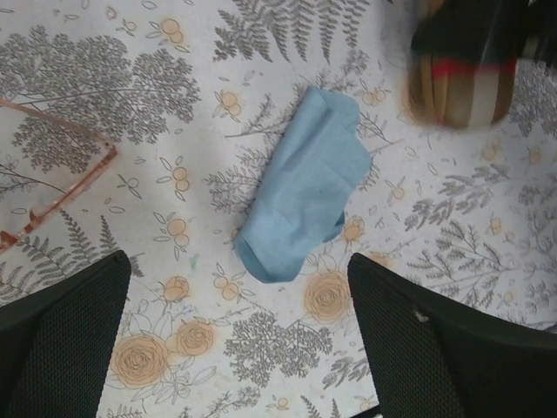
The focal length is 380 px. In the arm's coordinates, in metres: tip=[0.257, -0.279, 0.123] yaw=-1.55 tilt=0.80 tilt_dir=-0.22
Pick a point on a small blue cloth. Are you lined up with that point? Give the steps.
Small blue cloth: pixel (318, 167)
Going straight down, the gripper lands at: (203, 224)
Error right in the image ≈ 0.083 m
Error up in the image ≈ 0.039 m
Image right, in the arm's axes = (cos(yaw), sin(yaw)) = (cos(-1.55), sin(-1.55)) = (0.021, -1.000)
Image up, in the arm's axes = (-sin(yaw), cos(yaw)) = (1.000, 0.021)
Move = error right * image right + error up * image up = 0.083 * (0.021, -1.000) + 0.039 * (1.000, 0.021) = (0.041, -0.082) m
New position = tip + move = (0.257, -0.279) + (0.041, -0.082) = (0.298, -0.361) m
Length of the move = sqrt(0.041^2 + (-0.082)^2) = 0.092 m
Lined up (within 0.02 m)? 0.092 >= 0.02, so no
